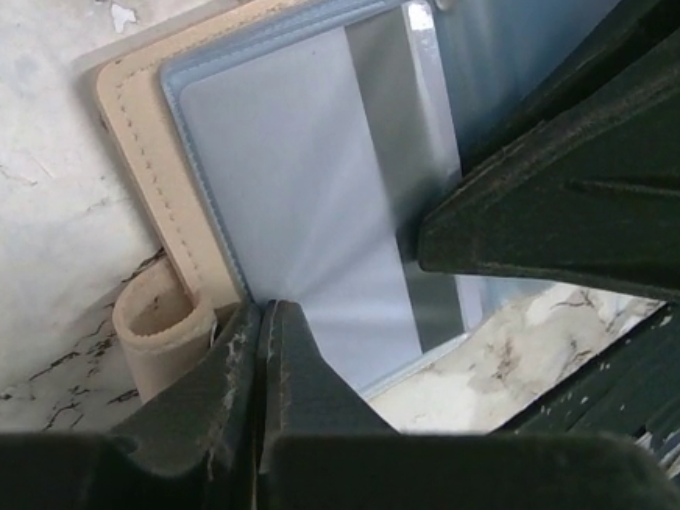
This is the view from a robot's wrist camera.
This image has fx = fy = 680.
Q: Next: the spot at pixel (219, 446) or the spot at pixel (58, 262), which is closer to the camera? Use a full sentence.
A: Checking the spot at pixel (219, 446) against the spot at pixel (58, 262), the one with less depth is the spot at pixel (219, 446).
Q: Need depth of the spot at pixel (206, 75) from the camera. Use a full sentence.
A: Measured from the camera, the spot at pixel (206, 75) is 4.9 inches away.
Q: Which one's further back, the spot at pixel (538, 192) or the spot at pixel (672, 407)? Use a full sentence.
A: Out of the spot at pixel (538, 192) and the spot at pixel (672, 407), the one further from the camera is the spot at pixel (672, 407).
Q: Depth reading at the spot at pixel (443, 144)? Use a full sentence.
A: The distance from the camera to the spot at pixel (443, 144) is 6.0 inches.
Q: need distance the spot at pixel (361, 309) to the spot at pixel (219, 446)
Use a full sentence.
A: A straight line from the spot at pixel (361, 309) to the spot at pixel (219, 446) would be 3.5 inches long.
